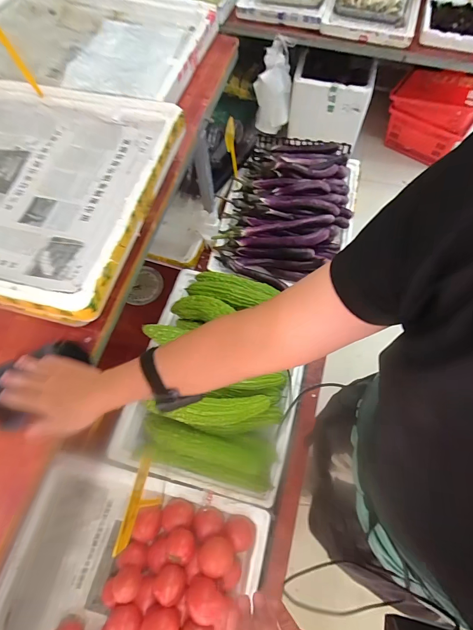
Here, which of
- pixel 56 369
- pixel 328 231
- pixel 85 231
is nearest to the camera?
pixel 56 369

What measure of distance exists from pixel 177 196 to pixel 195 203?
69mm

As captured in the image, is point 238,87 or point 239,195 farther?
point 238,87

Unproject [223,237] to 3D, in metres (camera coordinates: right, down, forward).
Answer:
(-0.039, -0.246, 1.072)

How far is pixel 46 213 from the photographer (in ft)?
1.873

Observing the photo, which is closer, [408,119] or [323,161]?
[323,161]

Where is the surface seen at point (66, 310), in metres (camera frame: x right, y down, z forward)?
(-0.232, -0.004, 0.453)

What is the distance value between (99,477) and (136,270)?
1.869 feet

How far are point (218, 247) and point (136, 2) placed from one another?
0.657 metres

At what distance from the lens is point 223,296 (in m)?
0.865

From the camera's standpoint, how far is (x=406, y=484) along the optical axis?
0.302m

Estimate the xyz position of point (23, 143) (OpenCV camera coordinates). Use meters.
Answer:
(-0.399, -0.320, 0.640)

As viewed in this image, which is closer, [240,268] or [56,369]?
[56,369]

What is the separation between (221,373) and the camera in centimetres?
40.5

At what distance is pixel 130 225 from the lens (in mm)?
524

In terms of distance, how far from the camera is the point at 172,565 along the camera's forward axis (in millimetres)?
683

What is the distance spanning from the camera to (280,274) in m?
1.044

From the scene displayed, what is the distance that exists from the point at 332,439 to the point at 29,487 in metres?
0.501

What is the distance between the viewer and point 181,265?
1.092 metres

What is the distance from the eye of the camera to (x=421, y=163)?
211.0 centimetres

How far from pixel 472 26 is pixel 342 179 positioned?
1366 mm

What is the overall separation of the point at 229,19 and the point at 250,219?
1312 millimetres

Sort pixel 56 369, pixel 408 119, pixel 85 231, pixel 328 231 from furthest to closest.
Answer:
pixel 408 119 > pixel 328 231 > pixel 85 231 > pixel 56 369
